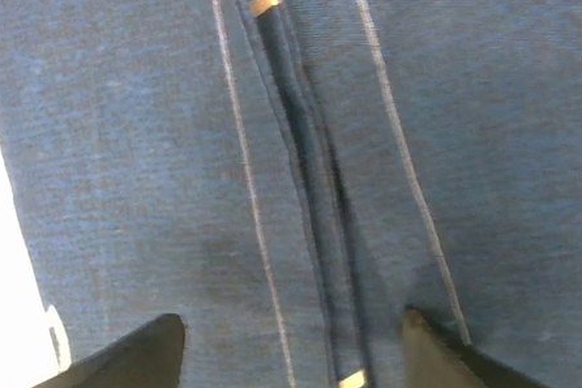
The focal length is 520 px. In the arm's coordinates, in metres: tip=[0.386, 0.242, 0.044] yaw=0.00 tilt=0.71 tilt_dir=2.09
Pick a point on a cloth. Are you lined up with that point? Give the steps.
Cloth: pixel (283, 141)
Where the gripper would land, going straight down: (295, 320)
Error right in the image: about -0.002 m
Error up in the image: about 0.051 m
Image right, in the arm's axes = (cos(yaw), sin(yaw)) = (cos(0.00), sin(0.00)) = (1.000, 0.000)
Image up, in the arm's axes = (-sin(yaw), cos(yaw)) = (0.000, 1.000)
Move = error right * image right + error up * image up = -0.002 * (1.000, 0.000) + 0.051 * (0.000, 1.000) = (-0.002, 0.051) m
Target = tip + move = (0.386, 0.242) + (-0.002, 0.051) = (0.384, 0.293) m
Length of the move = sqrt((-0.002)^2 + 0.051^2) = 0.051 m
Lined up (within 0.02 m)? 0.051 >= 0.02, so no
